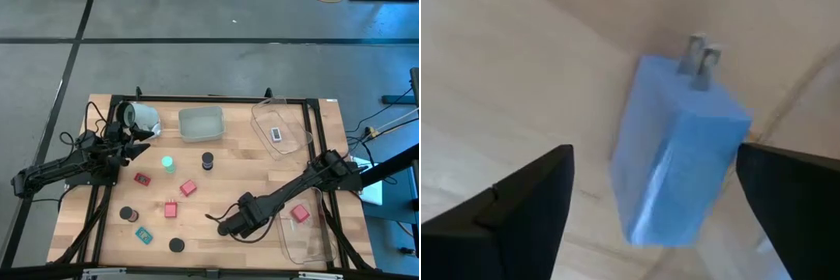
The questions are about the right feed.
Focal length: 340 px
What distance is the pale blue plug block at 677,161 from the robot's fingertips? About 0.009 m
